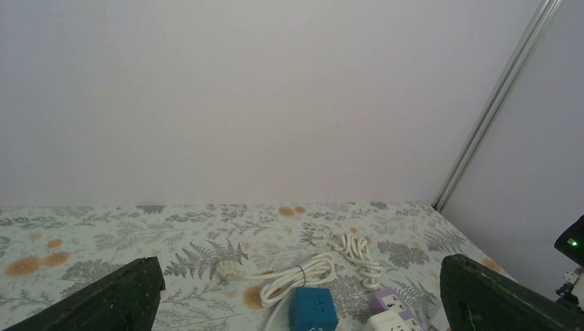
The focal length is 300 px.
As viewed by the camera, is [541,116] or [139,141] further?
[541,116]

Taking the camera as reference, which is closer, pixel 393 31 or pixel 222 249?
pixel 222 249

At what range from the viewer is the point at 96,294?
0.223 ft

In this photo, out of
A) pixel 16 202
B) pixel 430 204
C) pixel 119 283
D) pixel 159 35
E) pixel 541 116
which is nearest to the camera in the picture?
pixel 119 283

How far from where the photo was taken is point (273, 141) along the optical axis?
2.185ft

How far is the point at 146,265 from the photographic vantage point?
0.289 feet

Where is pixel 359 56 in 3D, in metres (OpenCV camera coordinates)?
(0.141, -0.229, 0.629)

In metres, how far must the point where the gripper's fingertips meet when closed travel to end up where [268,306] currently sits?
0.44

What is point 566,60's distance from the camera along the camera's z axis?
27.10 inches

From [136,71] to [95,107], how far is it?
96mm

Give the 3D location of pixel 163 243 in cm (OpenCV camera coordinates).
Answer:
(-24.7, 14.9, 56.4)

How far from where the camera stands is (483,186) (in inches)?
33.67

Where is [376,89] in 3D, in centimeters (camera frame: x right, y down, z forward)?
(19.1, -17.3, 68.5)

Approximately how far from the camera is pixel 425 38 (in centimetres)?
65.9

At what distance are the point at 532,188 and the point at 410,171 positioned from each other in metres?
0.29

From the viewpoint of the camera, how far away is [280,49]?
1.862 feet

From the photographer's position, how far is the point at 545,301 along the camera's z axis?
0.06 m

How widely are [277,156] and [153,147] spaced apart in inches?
10.26

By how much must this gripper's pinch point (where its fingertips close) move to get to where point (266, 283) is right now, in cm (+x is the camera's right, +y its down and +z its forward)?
(-5.1, 17.9, 44.2)

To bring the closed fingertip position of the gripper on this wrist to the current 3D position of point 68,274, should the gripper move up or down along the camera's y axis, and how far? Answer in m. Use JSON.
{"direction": "down", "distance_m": 0.138}

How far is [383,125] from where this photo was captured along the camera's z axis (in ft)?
2.45

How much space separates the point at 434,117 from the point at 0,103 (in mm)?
900

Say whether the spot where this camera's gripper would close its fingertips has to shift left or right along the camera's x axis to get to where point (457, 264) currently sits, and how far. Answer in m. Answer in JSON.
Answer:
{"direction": "right", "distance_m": 0.045}

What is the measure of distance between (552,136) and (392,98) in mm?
394

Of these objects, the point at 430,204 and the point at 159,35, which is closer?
the point at 159,35

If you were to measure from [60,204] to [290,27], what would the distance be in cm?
56.3

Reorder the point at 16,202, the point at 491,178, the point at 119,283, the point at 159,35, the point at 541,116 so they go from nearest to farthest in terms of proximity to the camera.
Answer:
the point at 119,283, the point at 159,35, the point at 16,202, the point at 541,116, the point at 491,178
